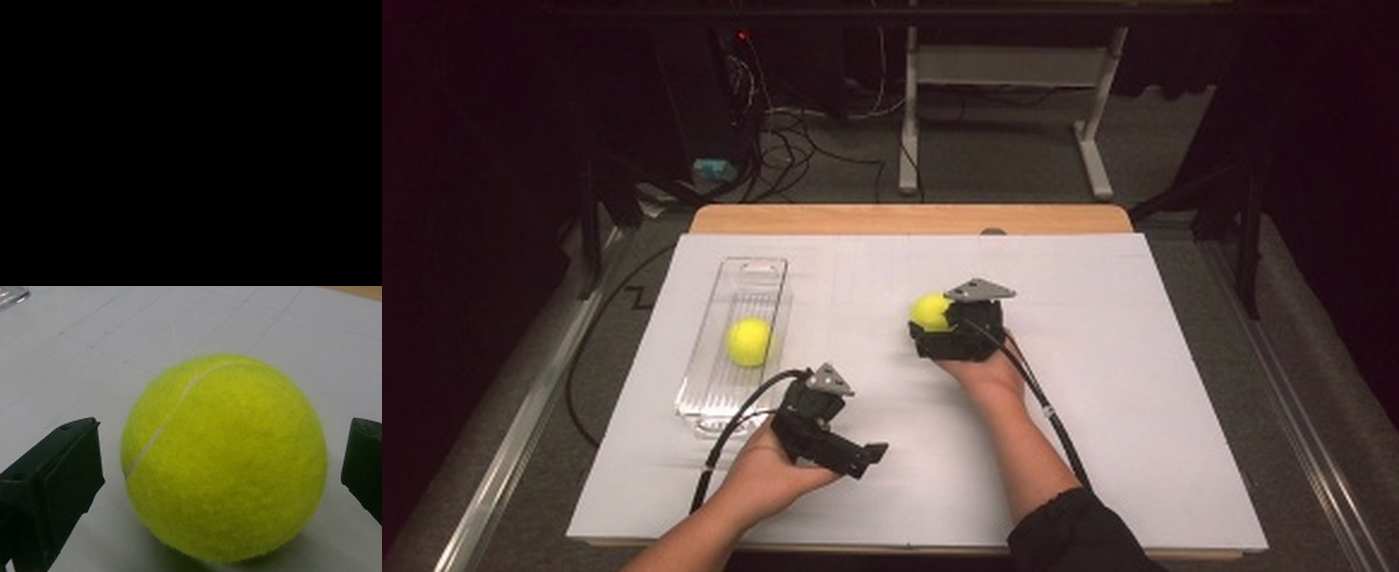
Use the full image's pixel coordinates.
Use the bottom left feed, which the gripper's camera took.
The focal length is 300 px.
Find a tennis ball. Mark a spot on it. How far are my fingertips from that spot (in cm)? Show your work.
Where the fingertips would meet: pixel (220, 443), depth ≈ 11.2 cm
Tennis ball: pixel (224, 457), depth ≈ 7.2 cm
Forward = object depth - fingertip depth = 7.2 - 11.2 = -4.0 cm
Right of the fingertips ≈ -0.2 cm
Down from the fingertips ≈ 0.1 cm
Distance = √(forward² + right² + down²) = √((-4.0)² + (-0.2)² + 0.1²) = 4.0 cm
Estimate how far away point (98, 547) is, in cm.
11.5
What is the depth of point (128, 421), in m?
0.091
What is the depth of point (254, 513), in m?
0.073
